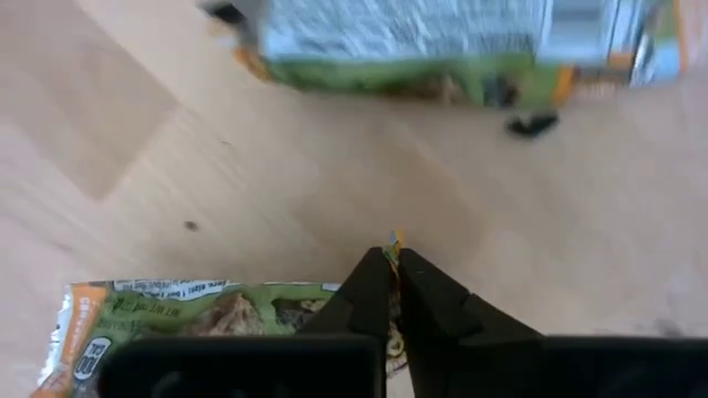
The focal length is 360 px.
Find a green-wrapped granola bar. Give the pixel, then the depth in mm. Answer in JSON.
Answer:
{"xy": [199, 315], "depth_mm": 113}

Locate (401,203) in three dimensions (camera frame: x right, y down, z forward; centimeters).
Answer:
(1.5, 0.1, 12.0)

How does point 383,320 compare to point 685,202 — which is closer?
point 383,320

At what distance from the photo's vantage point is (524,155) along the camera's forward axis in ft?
0.375

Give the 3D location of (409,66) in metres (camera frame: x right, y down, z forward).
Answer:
(0.014, -0.035, 0.093)

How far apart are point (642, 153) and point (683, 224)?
2.8cm

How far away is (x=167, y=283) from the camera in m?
0.116

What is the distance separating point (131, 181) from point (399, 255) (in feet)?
0.317

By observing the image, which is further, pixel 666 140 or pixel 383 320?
pixel 666 140

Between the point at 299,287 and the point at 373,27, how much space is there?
3.22 inches

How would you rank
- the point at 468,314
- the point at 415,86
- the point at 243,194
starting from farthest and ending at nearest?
the point at 243,194 → the point at 415,86 → the point at 468,314

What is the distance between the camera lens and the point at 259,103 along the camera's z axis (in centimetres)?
11.6

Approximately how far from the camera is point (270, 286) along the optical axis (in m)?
0.118

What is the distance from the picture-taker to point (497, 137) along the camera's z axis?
0.114 metres

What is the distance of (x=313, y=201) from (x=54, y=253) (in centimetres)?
10.0

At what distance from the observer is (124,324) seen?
110 mm

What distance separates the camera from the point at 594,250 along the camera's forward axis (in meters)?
0.119

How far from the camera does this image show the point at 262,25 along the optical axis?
8.6 centimetres
